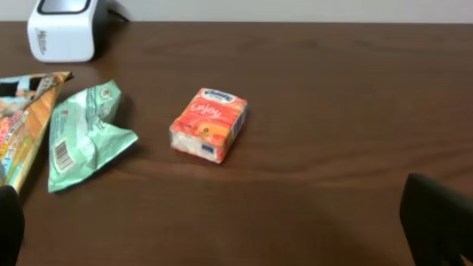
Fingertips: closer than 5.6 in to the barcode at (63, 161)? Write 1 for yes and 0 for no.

0

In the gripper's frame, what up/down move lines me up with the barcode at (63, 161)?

4.7 in down

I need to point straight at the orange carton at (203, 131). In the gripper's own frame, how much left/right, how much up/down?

0.1 in left, 4.2 in down

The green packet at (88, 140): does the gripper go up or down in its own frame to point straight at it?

down

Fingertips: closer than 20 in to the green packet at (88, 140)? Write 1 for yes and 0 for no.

1

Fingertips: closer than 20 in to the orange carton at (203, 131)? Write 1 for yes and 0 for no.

1

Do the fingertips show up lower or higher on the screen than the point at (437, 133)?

lower

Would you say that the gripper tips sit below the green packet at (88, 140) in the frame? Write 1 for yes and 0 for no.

1

